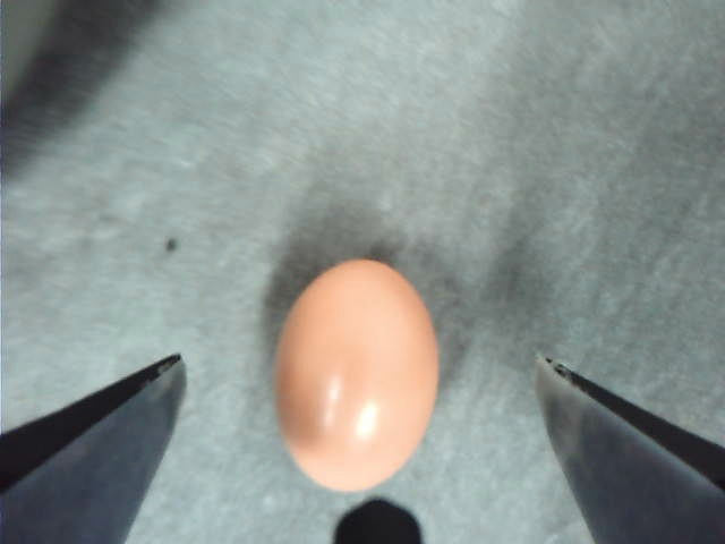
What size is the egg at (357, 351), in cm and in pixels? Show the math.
Physical size ≈ 5.8 cm
Endpoints: (357, 260), (357, 490)
Apparent size = 490 - 260 = 230 px
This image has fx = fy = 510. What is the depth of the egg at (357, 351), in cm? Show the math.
Depth = focal length * physical size / apparent size = 510 * 5.8 / 230 = 12.9 cm
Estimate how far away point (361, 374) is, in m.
0.119
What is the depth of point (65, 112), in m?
0.165
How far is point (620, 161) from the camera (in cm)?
15.4
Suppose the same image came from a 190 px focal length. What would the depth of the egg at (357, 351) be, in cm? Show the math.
Depth = focal length * physical size / apparent size = 190 * 5.8 / 230 = 4.8 cm
